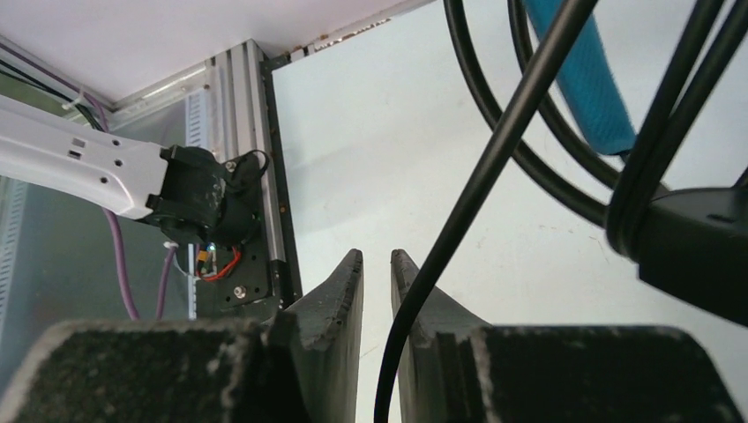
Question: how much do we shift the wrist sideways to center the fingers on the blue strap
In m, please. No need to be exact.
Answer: right: 0.06

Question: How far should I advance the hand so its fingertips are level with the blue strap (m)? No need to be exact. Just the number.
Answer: 0.01

